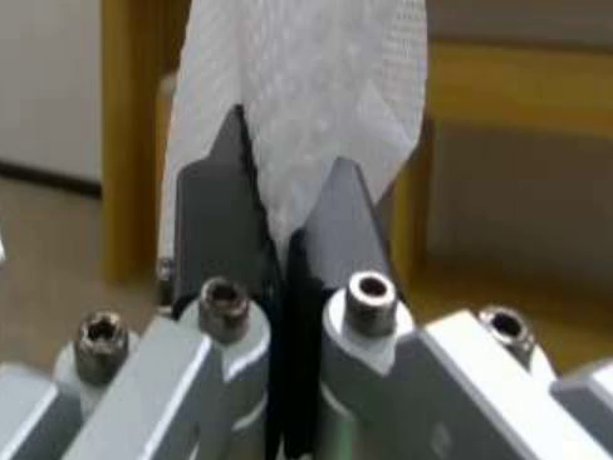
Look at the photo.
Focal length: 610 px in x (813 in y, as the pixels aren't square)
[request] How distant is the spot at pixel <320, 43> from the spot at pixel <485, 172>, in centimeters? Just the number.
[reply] 152
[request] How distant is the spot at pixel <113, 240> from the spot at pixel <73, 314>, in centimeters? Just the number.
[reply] 16
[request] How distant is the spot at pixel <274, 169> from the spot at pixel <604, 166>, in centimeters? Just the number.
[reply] 153
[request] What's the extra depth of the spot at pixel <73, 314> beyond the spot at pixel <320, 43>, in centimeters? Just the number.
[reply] 132
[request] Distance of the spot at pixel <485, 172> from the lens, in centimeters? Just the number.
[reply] 157
